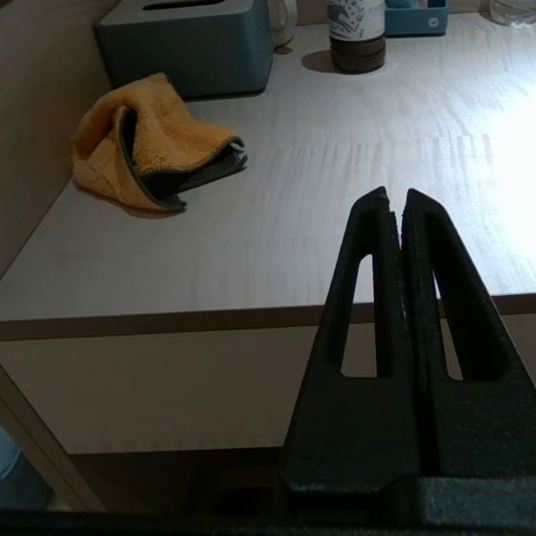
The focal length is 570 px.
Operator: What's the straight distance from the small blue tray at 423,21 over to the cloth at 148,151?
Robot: 40.2 cm.
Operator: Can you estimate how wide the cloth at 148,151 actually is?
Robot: 10.8 cm.
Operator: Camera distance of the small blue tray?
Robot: 69.8 cm.
